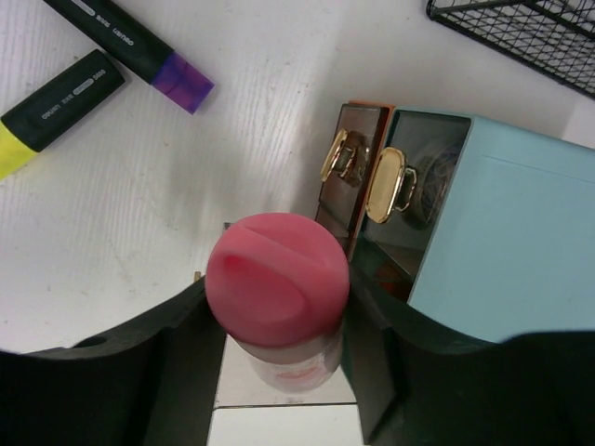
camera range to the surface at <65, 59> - 0.23 m
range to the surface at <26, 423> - 0.04 m
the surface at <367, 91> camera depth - 0.29 m
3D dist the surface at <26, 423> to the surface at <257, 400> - 0.35 m
